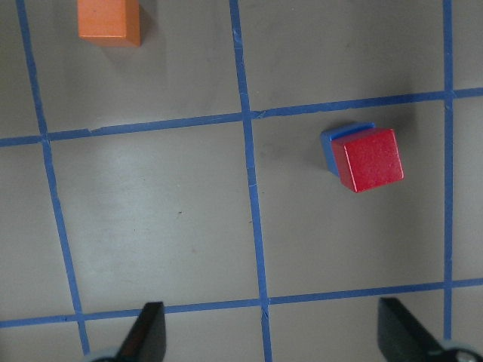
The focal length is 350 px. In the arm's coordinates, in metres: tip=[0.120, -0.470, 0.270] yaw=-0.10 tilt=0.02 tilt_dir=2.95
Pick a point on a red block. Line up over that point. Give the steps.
Red block: at (366, 154)
Where the gripper would land: (257, 203)
Offset right in the image ≈ 0.101 m
Offset up in the image ≈ 0.061 m
Image right, in the arm's axes = (cos(yaw), sin(yaw)) = (cos(-0.10), sin(-0.10)) = (0.995, -0.100)
Image up, in the arm's axes = (-sin(yaw), cos(yaw)) = (0.100, 0.995)
Move = offset right * image right + offset up * image up = 0.101 * (0.995, -0.100) + 0.061 * (0.100, 0.995) = (0.107, 0.051) m
New position = tip + move = (0.120, -0.470) + (0.107, 0.051) = (0.227, -0.419) m
Length of the move = sqrt(0.107^2 + 0.051^2) = 0.119 m
Lined up before the move (within 0.02 m)? 0.119 >= 0.02, so no
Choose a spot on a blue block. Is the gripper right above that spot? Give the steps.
Blue block: at (329, 135)
Where the gripper would land: (257, 203)
Offset right in the image ≈ 0.077 m
Offset up in the image ≈ 0.081 m
Image right, in the arm's axes = (cos(yaw), sin(yaw)) = (cos(-0.10), sin(-0.10)) = (0.995, -0.100)
Image up, in the arm's axes = (-sin(yaw), cos(yaw)) = (0.100, 0.995)
Move = offset right * image right + offset up * image up = 0.077 * (0.995, -0.100) + 0.081 * (0.100, 0.995) = (0.085, 0.073) m
New position = tip + move = (0.120, -0.470) + (0.085, 0.073) = (0.205, -0.397) m
Length of the move = sqrt(0.085^2 + 0.073^2) = 0.112 m
Lined up (within 0.02 m)? 0.112 >= 0.02, so no
